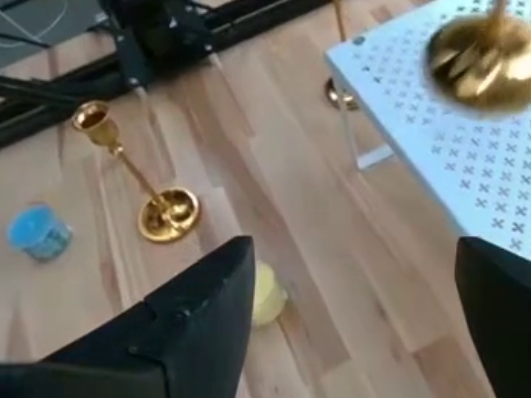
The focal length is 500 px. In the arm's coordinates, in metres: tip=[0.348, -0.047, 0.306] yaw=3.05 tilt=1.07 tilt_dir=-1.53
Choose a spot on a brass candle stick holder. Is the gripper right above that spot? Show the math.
Brass candle stick holder: pixel (171, 209)
Going straight down, the gripper lands: below the picture
Offset right in the picture ≈ -0.236 m
Offset up in the picture ≈ 0.246 m
Picture right, in the arm's axes = (cos(yaw), sin(yaw)) = (cos(3.05), sin(3.05)) = (-0.996, 0.091)
Picture up, in the arm's axes = (-sin(yaw), cos(yaw)) = (-0.091, -0.996)
Move = offset right × picture right + offset up × picture up = -0.236 × (-0.996, 0.091) + 0.246 × (-0.091, -0.996) = (0.213, -0.266) m
Goal = tip + move = (0.348, -0.047) + (0.213, -0.266) = (0.561, -0.313) m
Length of the move = √(0.213² + (-0.266)²) = 0.341 m
Lined up (within 0.02 m)? 0.341 ≥ 0.02, so no
